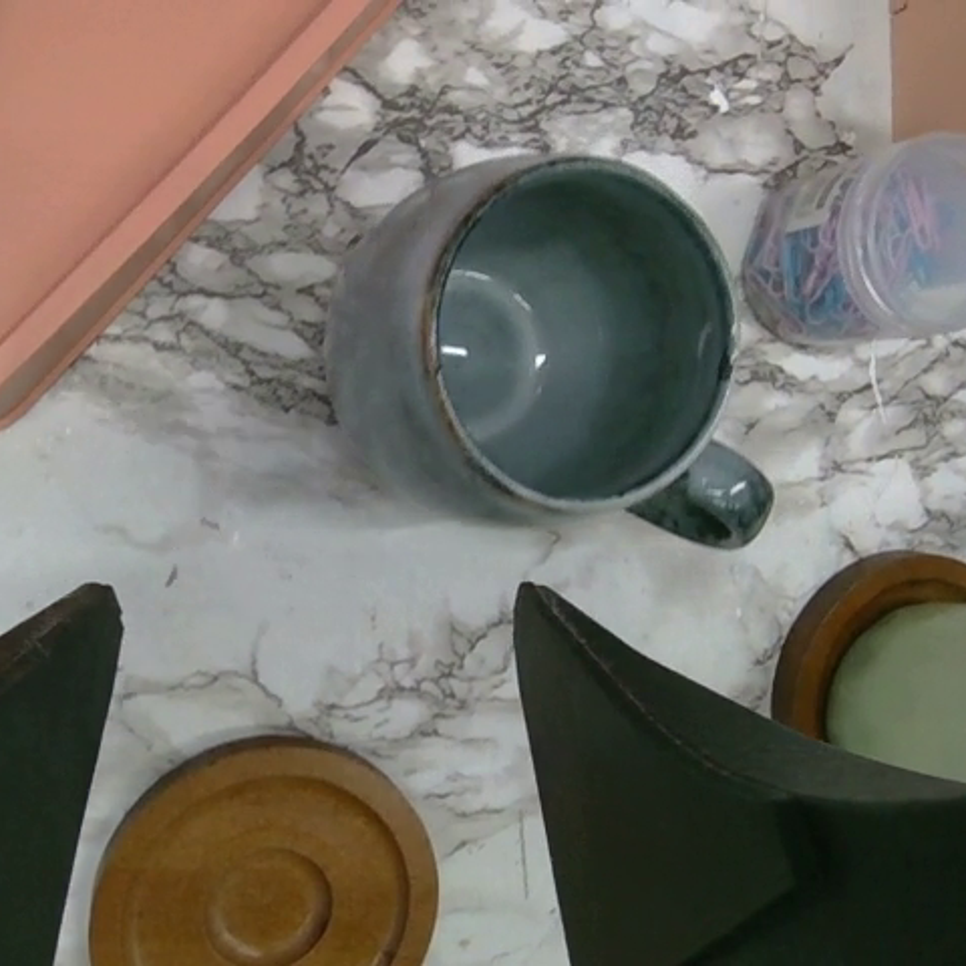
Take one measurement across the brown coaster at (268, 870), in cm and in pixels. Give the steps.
Physical span ≈ 10.0 cm
Edges: (107, 851), (429, 851)
Apparent span = 429 - 107 = 322 px
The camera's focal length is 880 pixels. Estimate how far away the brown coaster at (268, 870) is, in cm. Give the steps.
Distance = focal length · physical span / apparent span = 880 · 10.0 / 322 = 27.3 cm
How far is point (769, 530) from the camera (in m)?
0.316
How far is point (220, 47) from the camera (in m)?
0.234
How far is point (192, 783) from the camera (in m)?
0.259
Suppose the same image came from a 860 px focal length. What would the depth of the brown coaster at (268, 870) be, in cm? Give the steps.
Distance = focal length · physical span / apparent span = 860 · 10.0 / 322 = 26.7 cm
